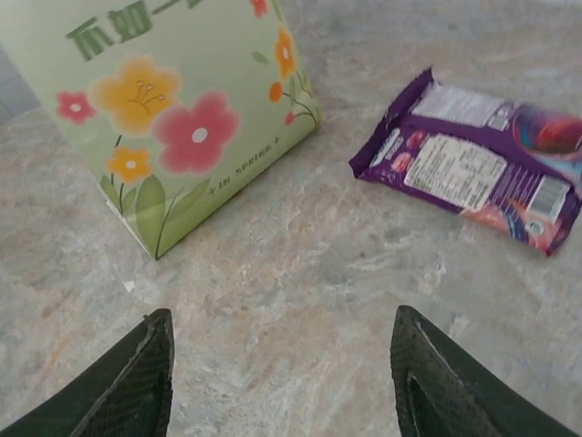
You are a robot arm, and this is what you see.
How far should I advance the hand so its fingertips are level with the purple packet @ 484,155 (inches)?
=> 8.6 in
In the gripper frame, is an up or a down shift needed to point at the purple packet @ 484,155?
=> down
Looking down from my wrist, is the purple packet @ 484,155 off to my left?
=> no
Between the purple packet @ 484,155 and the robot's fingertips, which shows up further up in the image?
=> the purple packet @ 484,155
